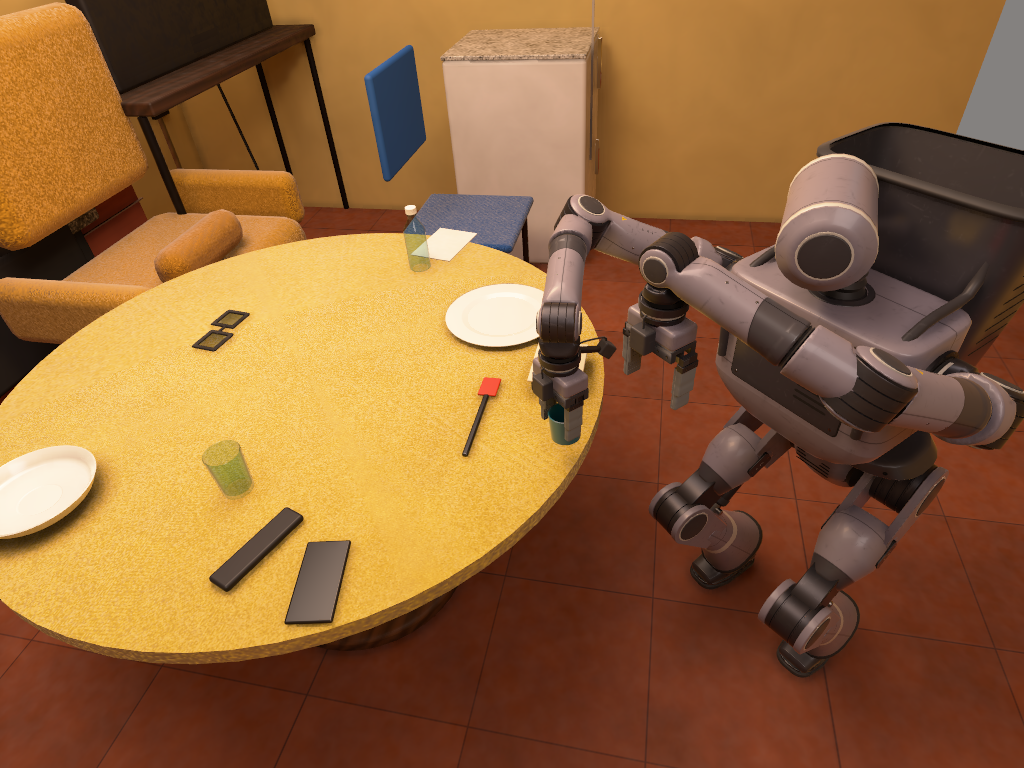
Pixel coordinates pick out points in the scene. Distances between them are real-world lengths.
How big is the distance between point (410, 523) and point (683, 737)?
89.8 cm

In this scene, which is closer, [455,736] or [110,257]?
[455,736]

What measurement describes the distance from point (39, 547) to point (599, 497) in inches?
56.97

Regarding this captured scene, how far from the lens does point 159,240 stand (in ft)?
7.765

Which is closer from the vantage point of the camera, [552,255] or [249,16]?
[552,255]

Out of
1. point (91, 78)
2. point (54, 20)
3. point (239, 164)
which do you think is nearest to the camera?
point (54, 20)

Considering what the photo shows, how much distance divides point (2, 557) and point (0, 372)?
135.6cm

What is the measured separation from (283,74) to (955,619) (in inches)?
148.92

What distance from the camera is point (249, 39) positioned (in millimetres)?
3058

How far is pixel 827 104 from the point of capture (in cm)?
301.8

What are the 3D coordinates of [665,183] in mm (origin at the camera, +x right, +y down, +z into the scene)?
(823, -1075, 3415)

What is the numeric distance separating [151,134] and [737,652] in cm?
259.4

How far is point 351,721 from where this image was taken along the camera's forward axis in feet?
5.090

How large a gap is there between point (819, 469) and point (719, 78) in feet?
7.781

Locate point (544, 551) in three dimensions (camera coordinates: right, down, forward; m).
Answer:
(0.097, 0.499, 1.897)

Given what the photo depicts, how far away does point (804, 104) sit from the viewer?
9.969 ft

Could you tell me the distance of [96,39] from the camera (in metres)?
2.254

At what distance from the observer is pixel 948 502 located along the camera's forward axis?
194.5 cm

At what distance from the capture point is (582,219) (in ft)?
3.719

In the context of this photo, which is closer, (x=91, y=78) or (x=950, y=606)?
(x=950, y=606)

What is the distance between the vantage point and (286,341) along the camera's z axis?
1555mm

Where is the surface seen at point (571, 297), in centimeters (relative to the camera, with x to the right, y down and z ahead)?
(9.4, -13.6, 100.3)

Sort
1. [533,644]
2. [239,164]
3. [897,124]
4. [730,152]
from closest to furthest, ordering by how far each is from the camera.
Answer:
1. [897,124]
2. [533,644]
3. [730,152]
4. [239,164]
